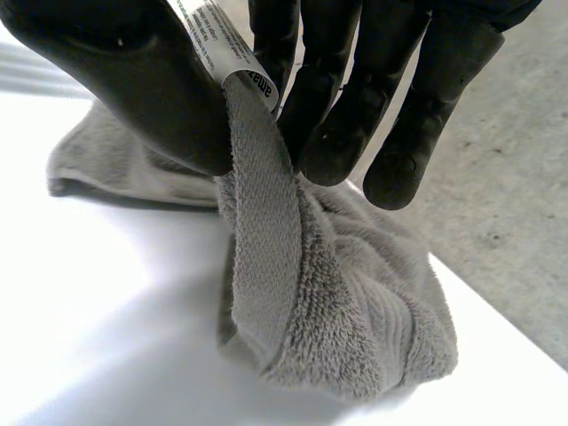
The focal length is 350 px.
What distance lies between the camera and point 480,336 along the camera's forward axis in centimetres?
40.4

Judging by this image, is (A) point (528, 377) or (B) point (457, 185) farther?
(B) point (457, 185)

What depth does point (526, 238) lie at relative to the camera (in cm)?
45.9

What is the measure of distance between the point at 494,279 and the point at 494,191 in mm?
124

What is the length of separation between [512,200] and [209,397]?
0.456 metres

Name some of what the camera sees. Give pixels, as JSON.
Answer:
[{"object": "white label", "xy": [217, 40]}]

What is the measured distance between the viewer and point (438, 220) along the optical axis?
1.704 feet

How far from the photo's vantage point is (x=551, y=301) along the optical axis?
45.4 centimetres

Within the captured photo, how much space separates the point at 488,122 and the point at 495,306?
0.257 metres

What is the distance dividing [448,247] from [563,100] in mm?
231

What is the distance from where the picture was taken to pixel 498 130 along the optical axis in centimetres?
46.1

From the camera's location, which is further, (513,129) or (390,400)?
(513,129)

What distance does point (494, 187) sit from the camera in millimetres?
472

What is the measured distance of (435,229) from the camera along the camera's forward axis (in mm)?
524

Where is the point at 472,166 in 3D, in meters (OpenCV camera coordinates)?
(0.267, -0.061, 0.484)

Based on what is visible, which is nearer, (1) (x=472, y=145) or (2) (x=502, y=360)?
(2) (x=502, y=360)

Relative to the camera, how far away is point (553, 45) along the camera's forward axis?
16.44 inches

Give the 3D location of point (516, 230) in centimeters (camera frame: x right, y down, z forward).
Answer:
(31.6, 2.7, 46.4)
